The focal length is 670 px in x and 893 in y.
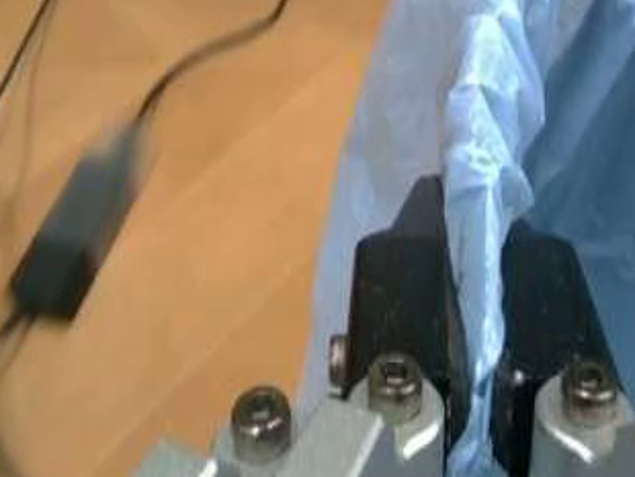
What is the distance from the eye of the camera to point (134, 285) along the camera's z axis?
23.55 inches

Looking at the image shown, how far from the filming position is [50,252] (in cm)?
60.0

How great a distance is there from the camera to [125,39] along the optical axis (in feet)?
2.601

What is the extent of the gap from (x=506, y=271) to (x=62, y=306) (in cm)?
53.7

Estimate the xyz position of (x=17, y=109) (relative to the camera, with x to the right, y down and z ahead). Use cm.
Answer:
(-32.2, -10.6, 75.9)

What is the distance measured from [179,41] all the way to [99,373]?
33.1 cm

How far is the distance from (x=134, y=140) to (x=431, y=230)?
0.603m

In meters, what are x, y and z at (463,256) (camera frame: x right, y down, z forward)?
(0.023, 0.002, 0.100)

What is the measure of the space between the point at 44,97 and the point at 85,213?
20.0 cm

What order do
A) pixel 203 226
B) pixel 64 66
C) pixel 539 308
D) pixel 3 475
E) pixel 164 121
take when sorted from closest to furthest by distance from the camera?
pixel 539 308 → pixel 3 475 → pixel 203 226 → pixel 164 121 → pixel 64 66

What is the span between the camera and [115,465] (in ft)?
1.689

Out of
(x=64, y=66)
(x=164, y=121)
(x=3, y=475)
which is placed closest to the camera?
(x=3, y=475)

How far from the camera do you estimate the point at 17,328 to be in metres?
0.599

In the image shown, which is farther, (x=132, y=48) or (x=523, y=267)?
(x=132, y=48)

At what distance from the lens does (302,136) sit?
2.159 feet

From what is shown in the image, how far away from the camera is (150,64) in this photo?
762 mm

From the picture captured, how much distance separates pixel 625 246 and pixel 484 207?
12.4 centimetres

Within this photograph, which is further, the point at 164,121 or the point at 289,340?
the point at 164,121

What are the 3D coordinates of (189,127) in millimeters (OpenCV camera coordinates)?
(-127, -85, 692)

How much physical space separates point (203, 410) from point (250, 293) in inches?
3.37

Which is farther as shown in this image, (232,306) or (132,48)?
(132,48)

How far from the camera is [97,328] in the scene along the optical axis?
583 millimetres

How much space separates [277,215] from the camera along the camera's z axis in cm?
60.8
